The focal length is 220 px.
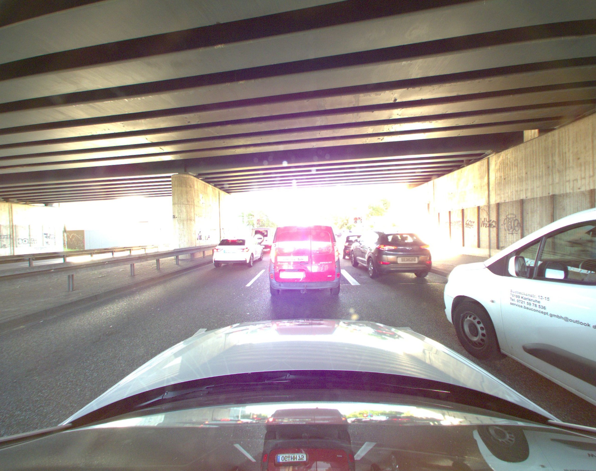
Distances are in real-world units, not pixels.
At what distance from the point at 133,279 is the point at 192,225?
20.3 feet

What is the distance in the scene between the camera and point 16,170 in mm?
11839

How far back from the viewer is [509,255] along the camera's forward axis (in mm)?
2218

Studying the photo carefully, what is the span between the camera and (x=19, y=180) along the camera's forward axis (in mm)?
15217

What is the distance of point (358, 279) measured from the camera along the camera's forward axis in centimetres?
732

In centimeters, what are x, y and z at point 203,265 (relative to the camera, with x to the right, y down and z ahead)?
(-478, 151, 1079)

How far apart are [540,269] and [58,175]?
22.4 meters

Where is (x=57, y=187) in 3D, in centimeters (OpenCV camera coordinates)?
(-1746, -331, 1592)

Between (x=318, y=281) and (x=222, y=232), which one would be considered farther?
(x=222, y=232)

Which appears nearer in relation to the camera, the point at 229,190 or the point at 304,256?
the point at 304,256

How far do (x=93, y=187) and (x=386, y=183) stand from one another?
882 inches

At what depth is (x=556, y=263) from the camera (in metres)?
2.03

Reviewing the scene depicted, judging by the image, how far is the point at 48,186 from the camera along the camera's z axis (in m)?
16.0

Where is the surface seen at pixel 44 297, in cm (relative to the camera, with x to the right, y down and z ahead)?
(-582, 140, 503)

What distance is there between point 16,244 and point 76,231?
731 centimetres

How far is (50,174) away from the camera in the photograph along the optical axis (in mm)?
14777

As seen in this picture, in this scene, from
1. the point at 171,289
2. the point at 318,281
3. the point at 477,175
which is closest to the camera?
the point at 318,281

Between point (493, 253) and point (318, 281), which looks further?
point (318, 281)

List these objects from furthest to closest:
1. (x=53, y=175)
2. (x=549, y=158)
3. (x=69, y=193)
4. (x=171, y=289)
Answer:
(x=69, y=193)
(x=53, y=175)
(x=549, y=158)
(x=171, y=289)

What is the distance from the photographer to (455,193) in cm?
1245

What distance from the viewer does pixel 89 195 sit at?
20240mm

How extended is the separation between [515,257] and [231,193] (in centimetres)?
2022

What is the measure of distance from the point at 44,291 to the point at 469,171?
55.0 feet
